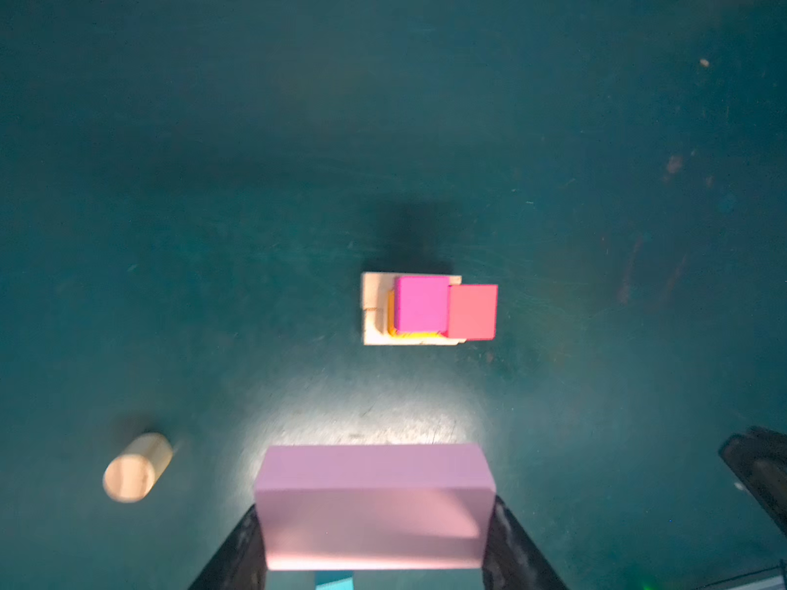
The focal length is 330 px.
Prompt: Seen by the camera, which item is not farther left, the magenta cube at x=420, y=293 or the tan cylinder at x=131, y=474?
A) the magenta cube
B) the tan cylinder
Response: A

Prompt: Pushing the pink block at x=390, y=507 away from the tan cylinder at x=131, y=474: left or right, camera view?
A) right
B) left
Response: A

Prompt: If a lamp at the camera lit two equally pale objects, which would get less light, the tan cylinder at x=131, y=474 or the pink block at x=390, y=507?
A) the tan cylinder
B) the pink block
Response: A

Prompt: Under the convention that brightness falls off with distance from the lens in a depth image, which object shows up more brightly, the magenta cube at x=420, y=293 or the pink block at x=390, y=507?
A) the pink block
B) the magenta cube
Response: A

